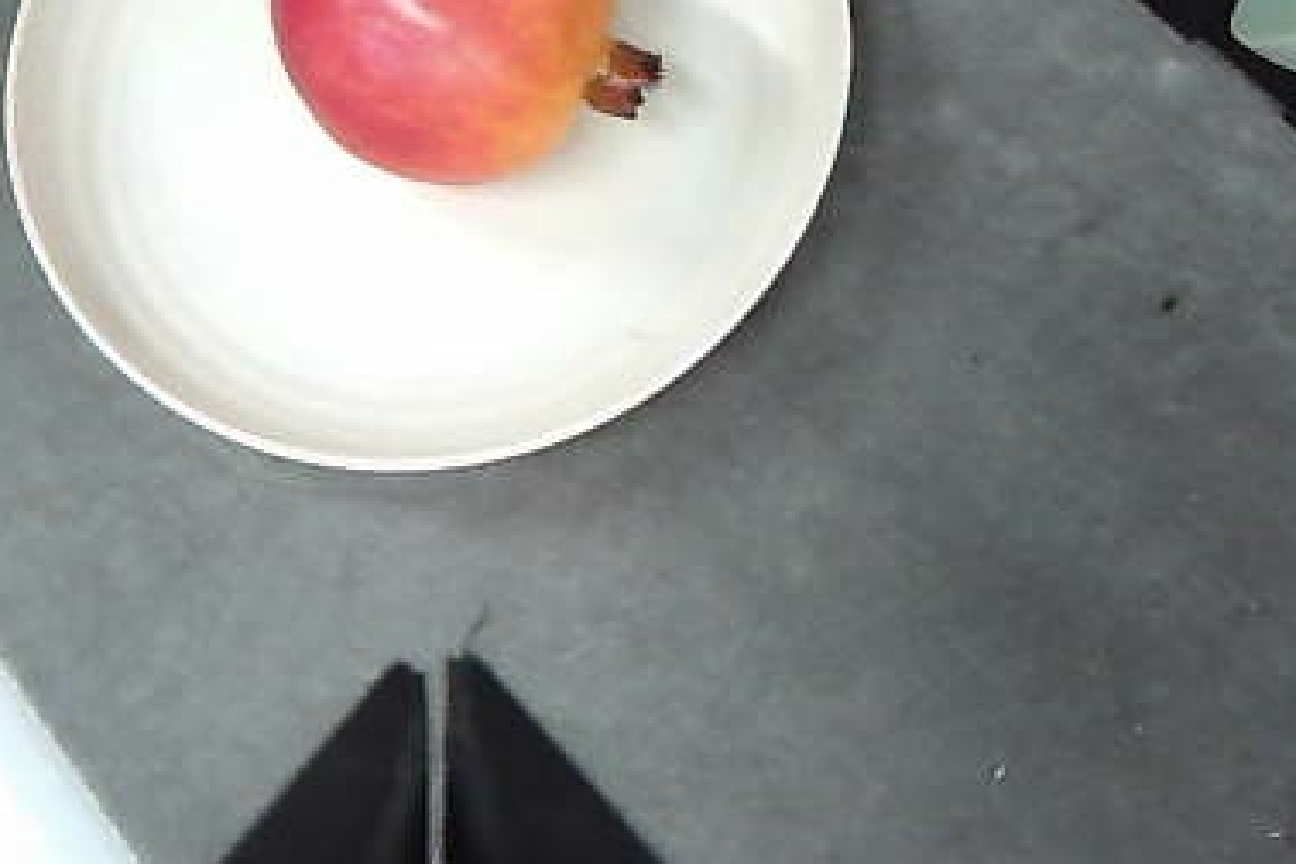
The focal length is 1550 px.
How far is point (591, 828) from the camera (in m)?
0.10
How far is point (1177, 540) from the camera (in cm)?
33.5
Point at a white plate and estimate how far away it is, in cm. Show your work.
Position in the image: (344, 313)
Edge pixels: (8, 80), (848, 80)
Size in the image = 848 - 8 = 840 px
Actual size: about 19.9 cm
Distance from the camera = focal length * actual size / size in the image = 1550 * 19.9 / 840 = 36.7 cm
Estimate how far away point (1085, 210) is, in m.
0.36
